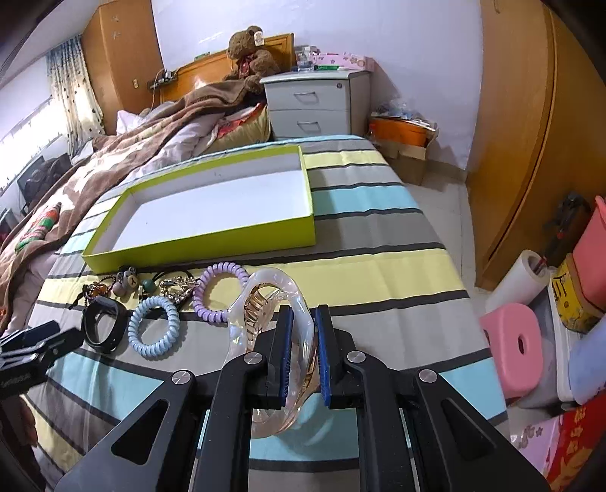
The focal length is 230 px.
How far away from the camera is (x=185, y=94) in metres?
1.46

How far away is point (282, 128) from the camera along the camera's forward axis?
97.6 centimetres

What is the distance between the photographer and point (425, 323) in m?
0.14

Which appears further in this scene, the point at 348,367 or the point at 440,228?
the point at 440,228

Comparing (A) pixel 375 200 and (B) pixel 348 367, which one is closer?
(B) pixel 348 367

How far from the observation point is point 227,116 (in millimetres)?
901

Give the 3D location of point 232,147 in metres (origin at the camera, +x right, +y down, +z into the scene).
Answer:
(-0.287, -0.447, 0.875)

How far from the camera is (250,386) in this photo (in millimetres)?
66

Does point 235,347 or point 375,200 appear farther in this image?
point 375,200

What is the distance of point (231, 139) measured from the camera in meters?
0.86

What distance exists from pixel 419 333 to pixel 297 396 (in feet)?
0.31

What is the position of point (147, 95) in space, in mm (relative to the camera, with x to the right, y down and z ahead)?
(-1425, -1473, 1422)

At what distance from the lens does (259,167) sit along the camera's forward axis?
29.2 cm

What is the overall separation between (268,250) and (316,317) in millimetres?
107

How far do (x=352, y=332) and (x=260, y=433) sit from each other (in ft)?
0.29

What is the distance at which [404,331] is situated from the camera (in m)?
0.14

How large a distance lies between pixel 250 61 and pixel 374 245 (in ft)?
4.11

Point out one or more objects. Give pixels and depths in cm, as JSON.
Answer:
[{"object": "small bear-face charm", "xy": [131, 281], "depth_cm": 18.2}]
